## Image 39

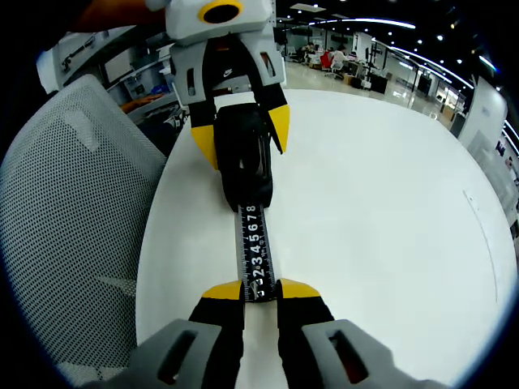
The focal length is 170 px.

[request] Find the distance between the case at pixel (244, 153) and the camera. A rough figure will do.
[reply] 13 centimetres.
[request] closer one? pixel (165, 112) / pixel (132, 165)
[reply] Pixel (132, 165).
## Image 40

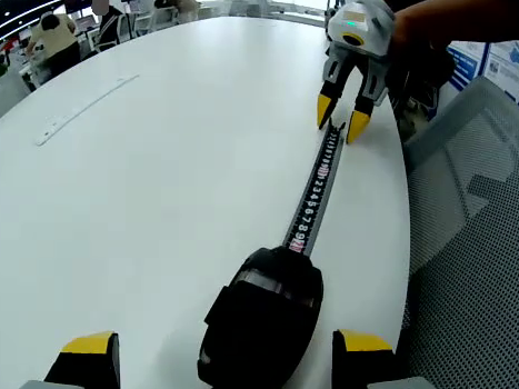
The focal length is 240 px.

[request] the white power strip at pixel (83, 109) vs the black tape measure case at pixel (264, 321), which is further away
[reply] The white power strip.
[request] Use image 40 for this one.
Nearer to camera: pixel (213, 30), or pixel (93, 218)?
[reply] Pixel (93, 218).
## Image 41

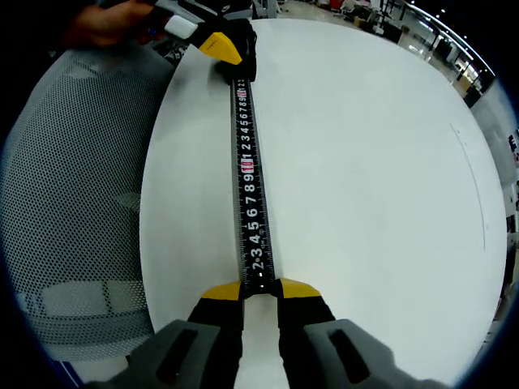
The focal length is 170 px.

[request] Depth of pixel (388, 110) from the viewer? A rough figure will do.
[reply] 17 centimetres.
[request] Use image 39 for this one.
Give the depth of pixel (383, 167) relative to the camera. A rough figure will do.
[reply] 21 centimetres.
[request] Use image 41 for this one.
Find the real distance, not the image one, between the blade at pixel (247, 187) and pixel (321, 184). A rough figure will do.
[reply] 7 centimetres.
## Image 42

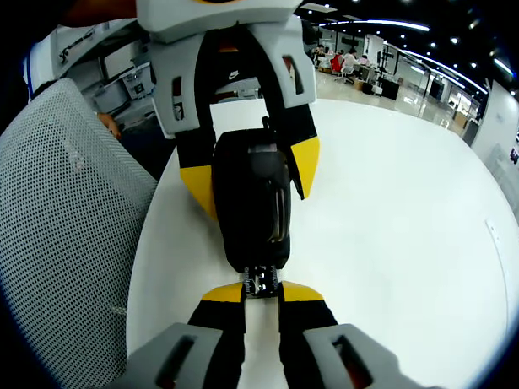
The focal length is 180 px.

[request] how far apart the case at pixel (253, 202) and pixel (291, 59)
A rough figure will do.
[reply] 9 centimetres.
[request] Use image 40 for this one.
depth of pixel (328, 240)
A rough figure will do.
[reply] 20 centimetres.
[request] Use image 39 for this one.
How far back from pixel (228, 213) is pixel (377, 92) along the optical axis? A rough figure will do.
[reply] 272 centimetres.
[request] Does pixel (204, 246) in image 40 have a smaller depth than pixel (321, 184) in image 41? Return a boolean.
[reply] False
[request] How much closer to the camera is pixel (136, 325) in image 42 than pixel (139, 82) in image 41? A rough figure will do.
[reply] 8 centimetres.
